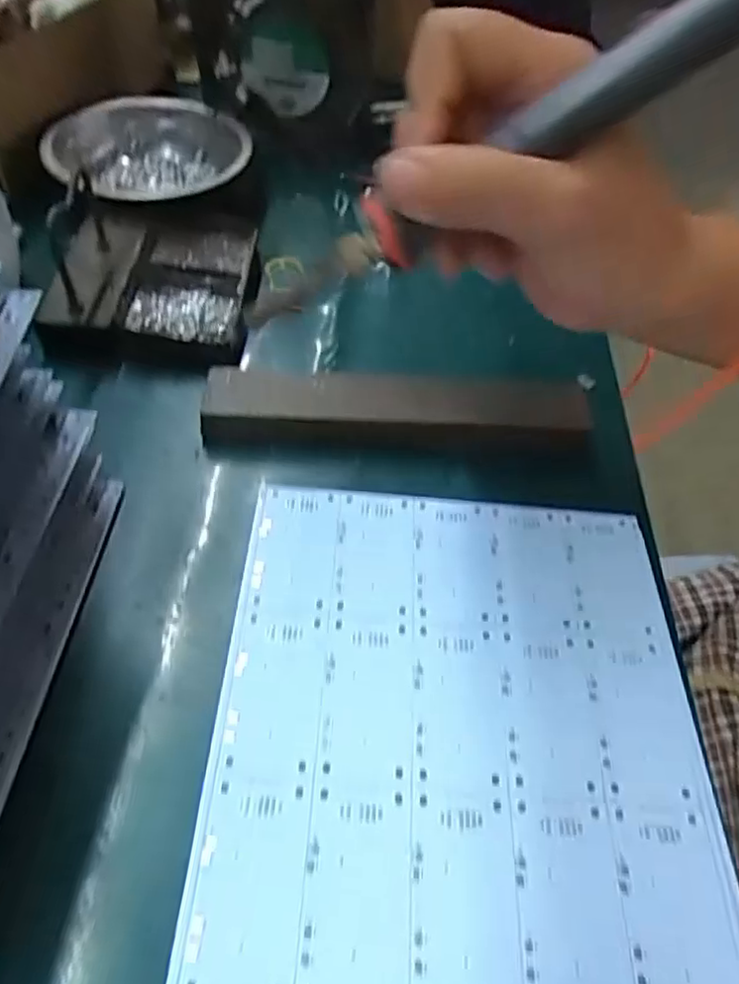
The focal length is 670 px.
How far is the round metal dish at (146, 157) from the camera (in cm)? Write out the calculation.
Edge pixels: (38, 147), (254, 147)
Real span ≈ 14.1 cm
Span in the image = 254 − 38 = 216 px
Distance from the camera = focal length × real span ÷ span in the image = 670 × 14.1 ÷ 216 = 43.7 cm
